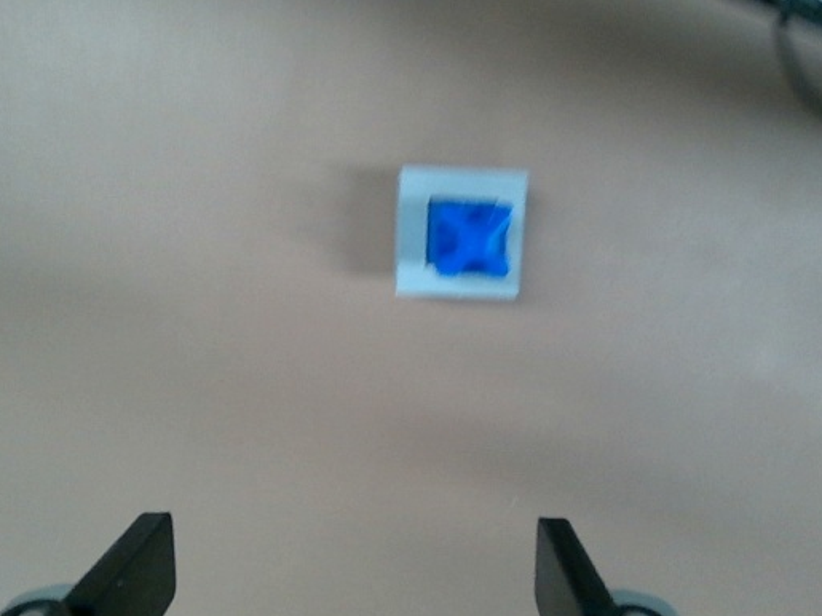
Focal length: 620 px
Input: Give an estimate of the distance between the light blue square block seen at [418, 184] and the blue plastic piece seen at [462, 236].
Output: About 5.0 cm apart.
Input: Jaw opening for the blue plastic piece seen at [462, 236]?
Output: I'd say 5.6 cm.
